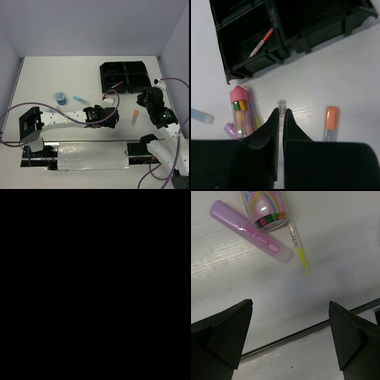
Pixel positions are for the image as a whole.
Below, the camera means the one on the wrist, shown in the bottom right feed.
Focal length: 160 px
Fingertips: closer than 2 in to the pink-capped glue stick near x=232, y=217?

No.

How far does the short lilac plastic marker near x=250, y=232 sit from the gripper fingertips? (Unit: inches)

4.6 in.

